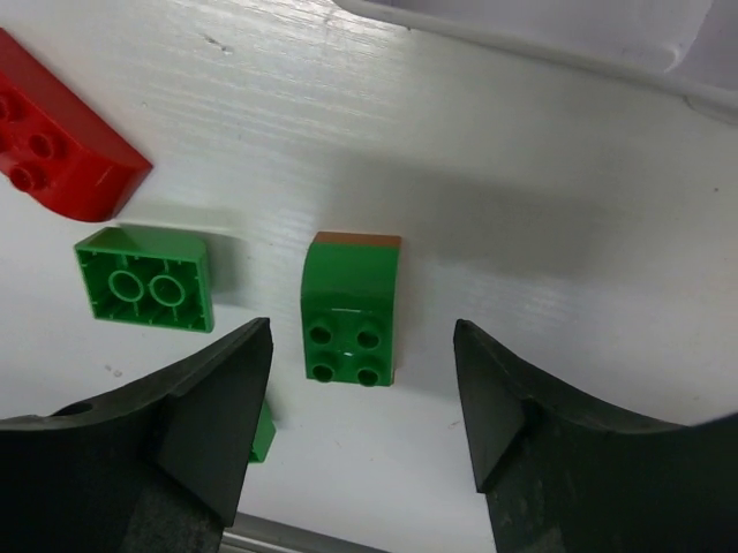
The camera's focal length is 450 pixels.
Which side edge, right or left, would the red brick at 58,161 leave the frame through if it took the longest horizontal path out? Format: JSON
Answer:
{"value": "right"}
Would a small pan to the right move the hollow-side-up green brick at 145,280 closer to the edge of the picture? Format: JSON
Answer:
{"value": "yes"}
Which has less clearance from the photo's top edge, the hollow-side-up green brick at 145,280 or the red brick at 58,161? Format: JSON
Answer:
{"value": "the red brick"}
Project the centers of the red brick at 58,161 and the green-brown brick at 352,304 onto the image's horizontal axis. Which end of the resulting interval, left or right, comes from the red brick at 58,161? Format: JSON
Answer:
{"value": "left"}
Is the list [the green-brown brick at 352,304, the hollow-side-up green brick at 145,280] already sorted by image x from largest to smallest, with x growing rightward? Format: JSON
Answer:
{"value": "yes"}
